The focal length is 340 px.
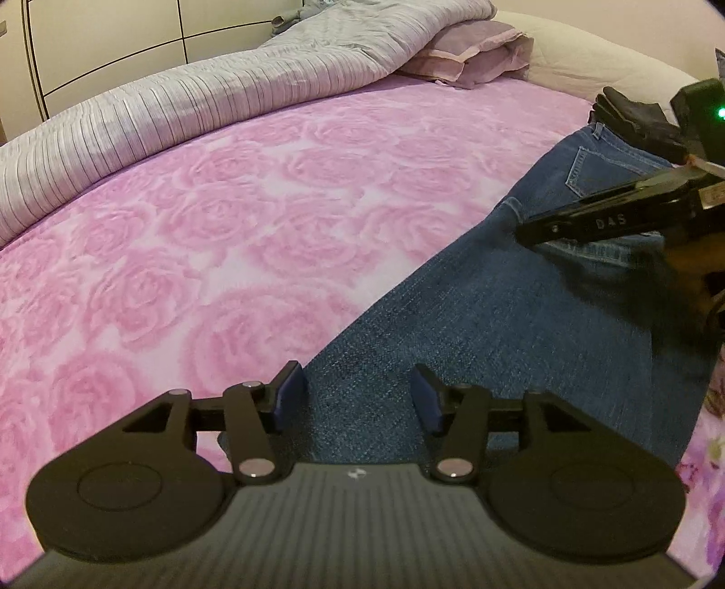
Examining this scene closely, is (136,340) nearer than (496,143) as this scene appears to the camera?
Yes

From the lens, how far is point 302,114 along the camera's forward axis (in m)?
0.555

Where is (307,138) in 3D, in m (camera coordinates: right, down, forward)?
(-0.075, -0.224, 0.457)

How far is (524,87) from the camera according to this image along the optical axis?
0.830 meters

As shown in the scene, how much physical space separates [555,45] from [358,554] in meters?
1.330

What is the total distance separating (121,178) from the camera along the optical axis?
0.414 m

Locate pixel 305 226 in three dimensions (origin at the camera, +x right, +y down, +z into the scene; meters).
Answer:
(-0.047, -0.058, 0.295)

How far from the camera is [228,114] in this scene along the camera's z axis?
20.69 inches

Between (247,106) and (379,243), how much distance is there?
464mm

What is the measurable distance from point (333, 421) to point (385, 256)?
0.497 ft

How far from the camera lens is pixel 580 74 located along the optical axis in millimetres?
761

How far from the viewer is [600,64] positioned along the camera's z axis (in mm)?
695

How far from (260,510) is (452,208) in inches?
12.31

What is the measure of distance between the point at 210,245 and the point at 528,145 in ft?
1.587

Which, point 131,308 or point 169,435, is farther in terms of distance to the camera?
point 131,308

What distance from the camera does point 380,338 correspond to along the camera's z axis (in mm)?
176

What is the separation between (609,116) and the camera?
557mm

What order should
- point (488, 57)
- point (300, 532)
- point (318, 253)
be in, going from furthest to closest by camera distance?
point (488, 57), point (318, 253), point (300, 532)

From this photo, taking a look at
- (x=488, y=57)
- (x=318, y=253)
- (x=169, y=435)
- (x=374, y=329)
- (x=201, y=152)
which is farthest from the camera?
(x=488, y=57)

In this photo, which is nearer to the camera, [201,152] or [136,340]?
[136,340]

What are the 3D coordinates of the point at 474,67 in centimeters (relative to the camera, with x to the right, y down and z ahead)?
(32.7, -63.3, 76.4)

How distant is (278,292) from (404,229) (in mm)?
123

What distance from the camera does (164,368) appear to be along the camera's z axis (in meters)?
0.188
